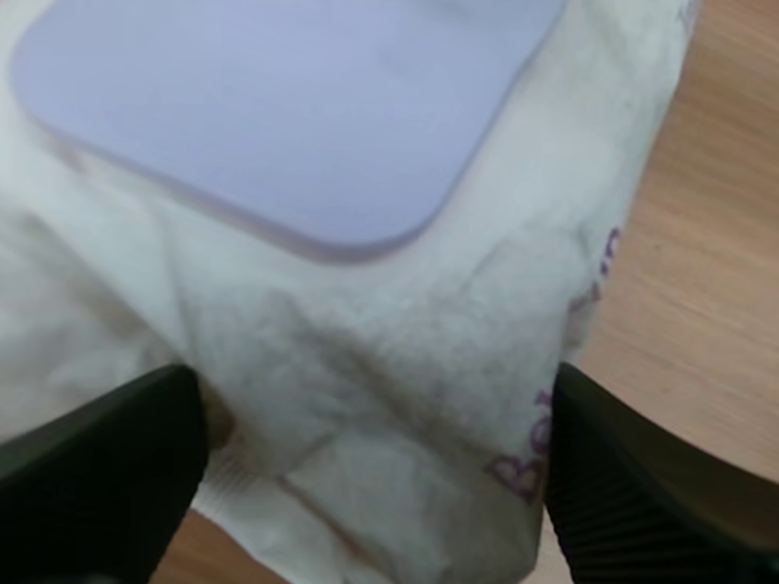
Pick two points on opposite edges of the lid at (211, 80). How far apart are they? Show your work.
Physical span ≈ 7.1 cm
Edge pixels: (13, 80), (514, 80)
Apparent span = 514 - 13 = 501 px
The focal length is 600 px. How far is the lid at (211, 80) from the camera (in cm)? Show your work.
Depth = focal length × physical span / apparent span = 600 × 7.1 / 501 = 8.5 cm
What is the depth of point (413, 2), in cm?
9.4
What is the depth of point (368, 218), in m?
0.077
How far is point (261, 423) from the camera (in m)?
0.082
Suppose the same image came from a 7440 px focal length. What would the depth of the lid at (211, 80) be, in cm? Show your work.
Depth = focal length × physical span / apparent span = 7440 × 7.1 / 501 = 105.4 cm
